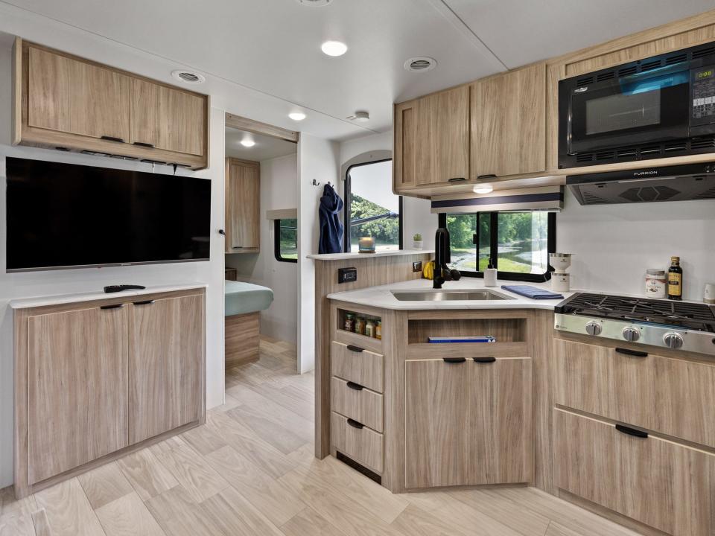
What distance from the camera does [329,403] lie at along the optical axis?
2.33 metres

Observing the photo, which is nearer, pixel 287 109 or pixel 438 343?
pixel 438 343

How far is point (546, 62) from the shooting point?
211 cm

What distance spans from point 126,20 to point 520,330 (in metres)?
2.55

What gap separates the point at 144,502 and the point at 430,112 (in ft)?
9.61

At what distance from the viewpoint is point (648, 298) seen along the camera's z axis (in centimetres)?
214

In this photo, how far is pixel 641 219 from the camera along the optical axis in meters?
2.26

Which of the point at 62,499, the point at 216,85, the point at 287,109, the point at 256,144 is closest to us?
the point at 62,499

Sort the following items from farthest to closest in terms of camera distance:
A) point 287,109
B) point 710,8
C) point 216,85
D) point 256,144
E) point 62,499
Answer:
point 256,144, point 287,109, point 216,85, point 62,499, point 710,8

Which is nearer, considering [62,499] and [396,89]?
[62,499]

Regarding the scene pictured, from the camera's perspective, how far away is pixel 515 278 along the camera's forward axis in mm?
2887

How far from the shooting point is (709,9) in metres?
1.63

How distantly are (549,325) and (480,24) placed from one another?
1.55 metres

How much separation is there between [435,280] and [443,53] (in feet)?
4.68

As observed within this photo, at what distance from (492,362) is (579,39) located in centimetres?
175

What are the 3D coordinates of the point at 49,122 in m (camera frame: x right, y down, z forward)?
(-1.67, -0.79, 1.98)

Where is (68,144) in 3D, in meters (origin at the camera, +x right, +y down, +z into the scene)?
(-1.63, -0.70, 2.07)

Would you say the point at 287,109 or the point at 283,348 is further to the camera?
the point at 283,348

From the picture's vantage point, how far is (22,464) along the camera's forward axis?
194 centimetres

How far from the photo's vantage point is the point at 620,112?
1.90 meters

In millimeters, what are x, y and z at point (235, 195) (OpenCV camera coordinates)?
(-1612, -961, 4852)

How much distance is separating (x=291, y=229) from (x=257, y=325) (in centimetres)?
142

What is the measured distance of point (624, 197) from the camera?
220 cm
